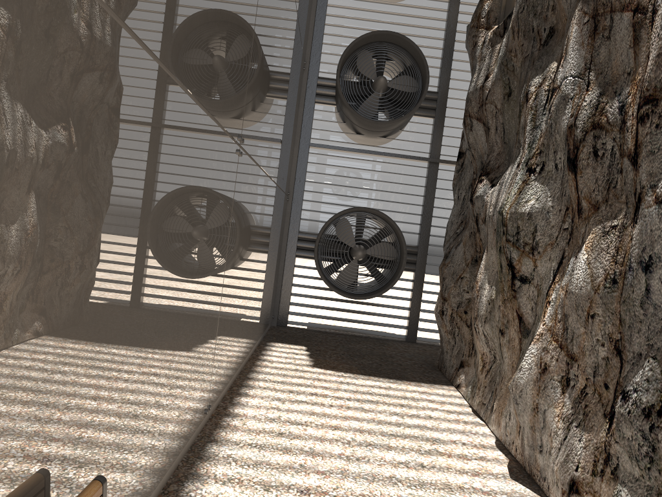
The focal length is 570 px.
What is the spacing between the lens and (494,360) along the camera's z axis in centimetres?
673

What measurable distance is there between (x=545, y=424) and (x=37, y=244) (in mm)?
4133

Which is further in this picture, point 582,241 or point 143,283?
point 582,241

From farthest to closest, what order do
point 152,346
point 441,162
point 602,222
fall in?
1. point 441,162
2. point 602,222
3. point 152,346

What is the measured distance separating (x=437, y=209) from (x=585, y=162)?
678cm

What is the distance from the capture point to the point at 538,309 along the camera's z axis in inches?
208

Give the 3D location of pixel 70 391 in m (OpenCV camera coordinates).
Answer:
(-0.96, 0.53, 2.12)

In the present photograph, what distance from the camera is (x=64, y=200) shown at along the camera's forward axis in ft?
6.18

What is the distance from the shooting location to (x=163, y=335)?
330 centimetres

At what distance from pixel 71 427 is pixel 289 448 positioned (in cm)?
298

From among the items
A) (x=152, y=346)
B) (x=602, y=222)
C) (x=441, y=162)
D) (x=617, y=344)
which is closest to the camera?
(x=152, y=346)

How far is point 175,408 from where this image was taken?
3.84 m

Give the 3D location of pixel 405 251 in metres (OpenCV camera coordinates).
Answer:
(1.29, 0.05, 9.88)

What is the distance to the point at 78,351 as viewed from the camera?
2.15 m

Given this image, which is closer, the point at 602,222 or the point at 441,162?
the point at 602,222

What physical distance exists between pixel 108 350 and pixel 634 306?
315cm

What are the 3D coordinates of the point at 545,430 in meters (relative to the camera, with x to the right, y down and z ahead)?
(1.73, 1.46, 4.60)

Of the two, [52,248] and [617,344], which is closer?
[52,248]

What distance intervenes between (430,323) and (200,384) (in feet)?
24.4

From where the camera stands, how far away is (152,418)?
10.8ft

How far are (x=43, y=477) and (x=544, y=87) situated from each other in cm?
554

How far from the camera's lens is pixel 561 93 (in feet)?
16.9

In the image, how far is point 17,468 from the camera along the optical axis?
70.7 inches
